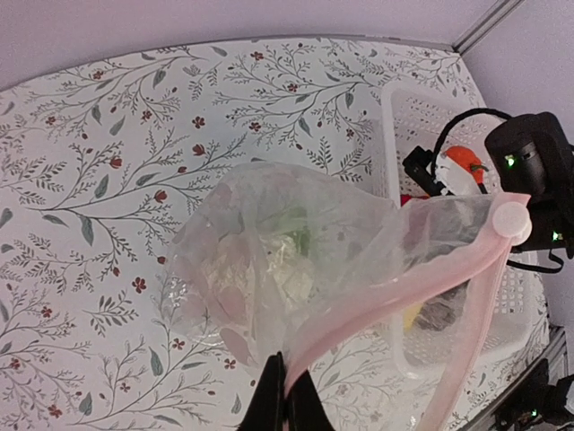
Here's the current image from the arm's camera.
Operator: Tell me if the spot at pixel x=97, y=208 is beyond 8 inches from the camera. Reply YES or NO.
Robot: YES
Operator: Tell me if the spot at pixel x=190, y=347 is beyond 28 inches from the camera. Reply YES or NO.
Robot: NO
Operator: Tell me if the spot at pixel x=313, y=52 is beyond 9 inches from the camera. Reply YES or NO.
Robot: YES
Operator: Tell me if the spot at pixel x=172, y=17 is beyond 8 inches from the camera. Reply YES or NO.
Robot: YES
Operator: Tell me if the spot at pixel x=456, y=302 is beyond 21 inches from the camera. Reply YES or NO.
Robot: NO
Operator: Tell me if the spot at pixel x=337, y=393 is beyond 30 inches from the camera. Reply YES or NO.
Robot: NO
